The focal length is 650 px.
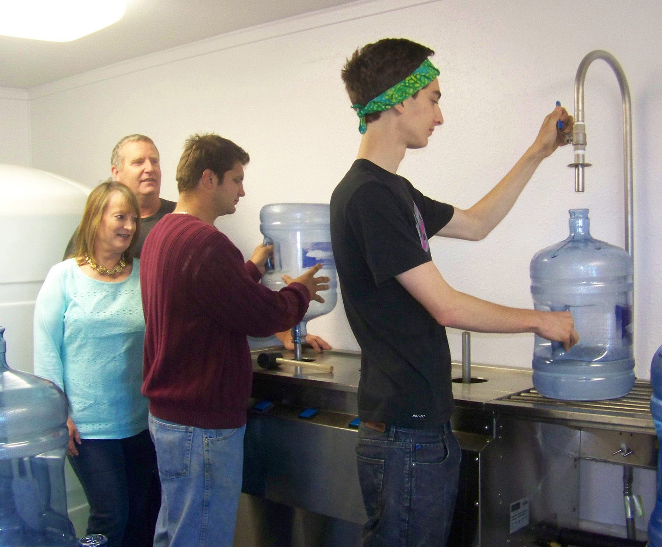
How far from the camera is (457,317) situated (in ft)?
4.18

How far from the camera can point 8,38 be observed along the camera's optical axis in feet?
9.18

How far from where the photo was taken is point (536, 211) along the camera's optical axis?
2033 millimetres

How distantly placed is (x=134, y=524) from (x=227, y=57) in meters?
1.90

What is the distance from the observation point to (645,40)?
1.81 meters

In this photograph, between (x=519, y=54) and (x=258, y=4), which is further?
(x=258, y=4)

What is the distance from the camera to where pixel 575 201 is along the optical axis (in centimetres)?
195

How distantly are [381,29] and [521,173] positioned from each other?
0.93m

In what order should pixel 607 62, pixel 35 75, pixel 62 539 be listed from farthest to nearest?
pixel 35 75, pixel 607 62, pixel 62 539

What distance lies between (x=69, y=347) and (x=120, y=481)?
43cm

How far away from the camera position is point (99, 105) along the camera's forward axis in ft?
11.3

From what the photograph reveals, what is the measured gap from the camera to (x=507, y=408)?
1521 millimetres

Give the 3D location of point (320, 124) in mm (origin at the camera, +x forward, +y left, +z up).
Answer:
(2547, 40, 581)

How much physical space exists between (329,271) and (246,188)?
85 cm

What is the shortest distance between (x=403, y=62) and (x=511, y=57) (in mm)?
847

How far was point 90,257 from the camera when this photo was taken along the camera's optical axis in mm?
2027

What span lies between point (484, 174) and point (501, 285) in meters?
0.37

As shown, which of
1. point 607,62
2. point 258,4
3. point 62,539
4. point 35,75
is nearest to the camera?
point 62,539

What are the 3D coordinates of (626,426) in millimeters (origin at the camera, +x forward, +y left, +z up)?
(1379, -624, -324)

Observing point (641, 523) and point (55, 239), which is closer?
point (641, 523)

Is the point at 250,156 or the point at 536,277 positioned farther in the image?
the point at 250,156

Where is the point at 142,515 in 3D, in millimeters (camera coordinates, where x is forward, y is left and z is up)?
(2156, 623, -798)

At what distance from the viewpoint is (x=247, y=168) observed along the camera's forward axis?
2.79m
